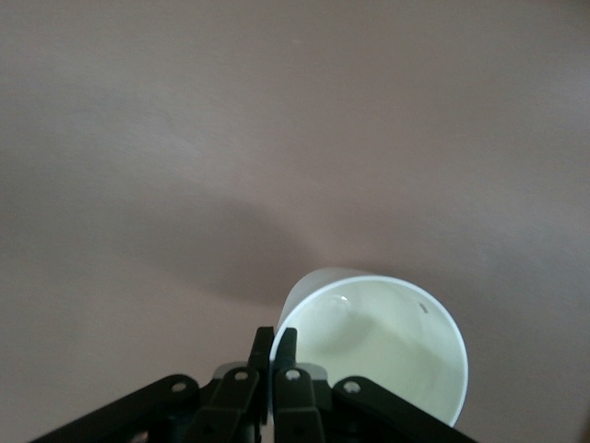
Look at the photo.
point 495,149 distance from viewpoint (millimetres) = 259
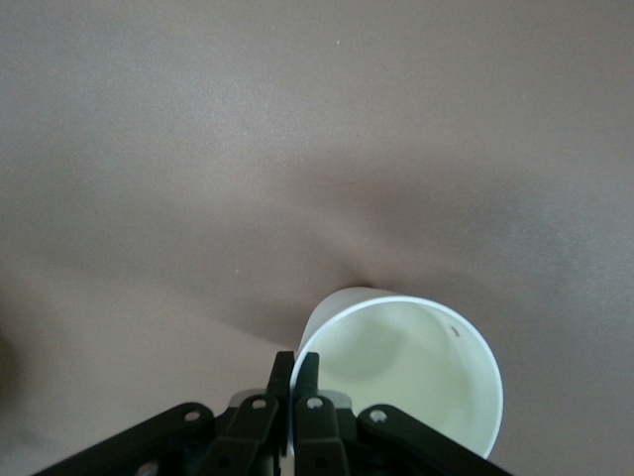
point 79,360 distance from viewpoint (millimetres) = 243
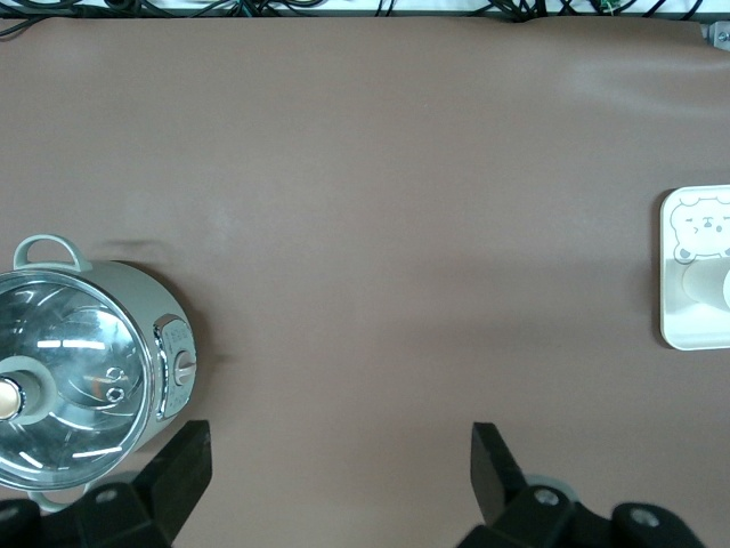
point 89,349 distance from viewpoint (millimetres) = 527
